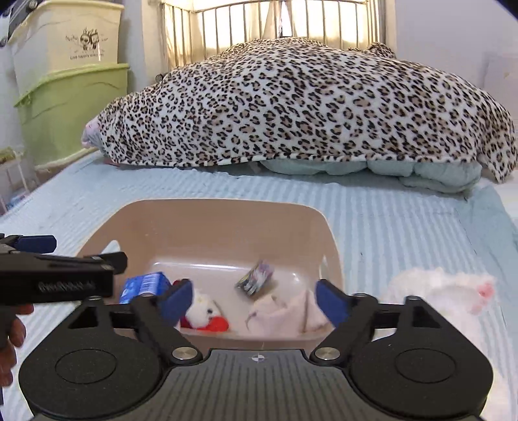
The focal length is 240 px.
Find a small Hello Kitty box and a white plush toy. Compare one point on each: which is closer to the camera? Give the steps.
Small Hello Kitty box: at (256, 281), depth ≈ 33.1 cm
White plush toy: at (444, 291), depth ≈ 16.2 cm
Depths: 16.2 < 33.1
Answer: white plush toy
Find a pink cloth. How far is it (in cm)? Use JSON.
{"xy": [288, 314], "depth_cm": 20.7}
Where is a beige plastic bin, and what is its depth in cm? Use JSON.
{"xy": [227, 223], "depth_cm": 34.3}
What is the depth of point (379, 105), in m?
0.468
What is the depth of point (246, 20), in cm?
135.5
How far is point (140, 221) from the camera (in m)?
0.341
